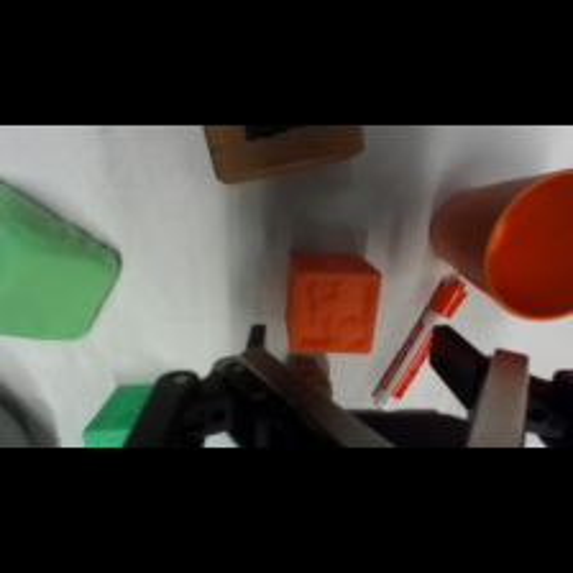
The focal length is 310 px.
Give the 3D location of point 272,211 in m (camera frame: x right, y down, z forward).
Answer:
(-0.011, -0.058, 0.225)

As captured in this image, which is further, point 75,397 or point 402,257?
point 75,397

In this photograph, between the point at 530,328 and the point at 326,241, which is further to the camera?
the point at 530,328

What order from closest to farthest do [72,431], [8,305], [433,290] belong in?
[8,305]
[433,290]
[72,431]

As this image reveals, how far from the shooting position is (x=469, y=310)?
0.256 meters

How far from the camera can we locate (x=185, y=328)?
249mm

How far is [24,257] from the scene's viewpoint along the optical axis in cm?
18.3

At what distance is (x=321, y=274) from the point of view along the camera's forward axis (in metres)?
0.187

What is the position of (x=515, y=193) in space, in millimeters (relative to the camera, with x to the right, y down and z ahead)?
(114, -49, 155)

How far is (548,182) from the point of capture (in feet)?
0.608

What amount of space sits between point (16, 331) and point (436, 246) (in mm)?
299

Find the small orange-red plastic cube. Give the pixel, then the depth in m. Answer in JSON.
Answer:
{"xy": [333, 303], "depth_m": 0.195}

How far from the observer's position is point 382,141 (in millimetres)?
216

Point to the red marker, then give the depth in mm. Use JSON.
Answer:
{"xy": [420, 344], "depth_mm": 249}

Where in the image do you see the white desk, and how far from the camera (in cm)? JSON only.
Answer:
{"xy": [180, 218], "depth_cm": 22.4}

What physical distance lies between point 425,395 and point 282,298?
159mm

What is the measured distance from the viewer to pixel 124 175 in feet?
0.703

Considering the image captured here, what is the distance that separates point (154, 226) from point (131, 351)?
10.5cm

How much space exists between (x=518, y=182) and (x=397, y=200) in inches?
2.97

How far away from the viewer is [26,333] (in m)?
0.213
